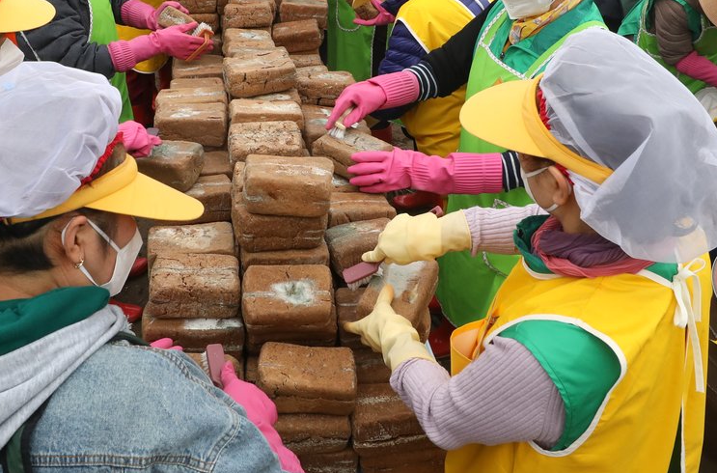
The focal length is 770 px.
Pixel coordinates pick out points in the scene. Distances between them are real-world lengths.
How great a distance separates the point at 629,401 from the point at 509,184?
1.20m

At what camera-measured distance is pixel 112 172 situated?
1545 mm

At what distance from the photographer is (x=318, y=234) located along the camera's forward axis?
8.58 ft

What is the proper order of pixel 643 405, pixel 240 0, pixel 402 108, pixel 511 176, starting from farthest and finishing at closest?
1. pixel 240 0
2. pixel 402 108
3. pixel 511 176
4. pixel 643 405

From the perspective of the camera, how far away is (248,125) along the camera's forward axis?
3.08 metres

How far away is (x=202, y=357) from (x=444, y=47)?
170cm

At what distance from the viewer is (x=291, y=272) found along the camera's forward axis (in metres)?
2.54

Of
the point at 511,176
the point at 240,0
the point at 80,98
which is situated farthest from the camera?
the point at 240,0

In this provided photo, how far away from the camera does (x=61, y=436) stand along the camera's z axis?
132 centimetres

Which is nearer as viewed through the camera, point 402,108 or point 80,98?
point 80,98

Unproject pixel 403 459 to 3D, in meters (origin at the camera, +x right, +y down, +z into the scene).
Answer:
(0.14, 0.70, 2.53)

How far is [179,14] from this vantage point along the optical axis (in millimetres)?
4256

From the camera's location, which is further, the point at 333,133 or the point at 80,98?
the point at 333,133

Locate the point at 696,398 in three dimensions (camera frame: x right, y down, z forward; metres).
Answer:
(0.85, 0.40, 2.01)

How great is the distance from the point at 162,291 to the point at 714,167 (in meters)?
1.60

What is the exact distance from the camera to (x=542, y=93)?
1.67 m

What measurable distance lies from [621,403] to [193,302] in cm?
132

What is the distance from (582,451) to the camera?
178cm

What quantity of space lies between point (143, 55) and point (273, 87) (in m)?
0.86

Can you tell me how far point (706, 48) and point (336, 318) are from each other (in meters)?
2.83

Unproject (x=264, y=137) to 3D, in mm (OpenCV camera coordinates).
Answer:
(-360, -383, 2943)

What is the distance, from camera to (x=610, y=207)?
1.56m

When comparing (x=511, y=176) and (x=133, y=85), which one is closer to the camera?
(x=511, y=176)
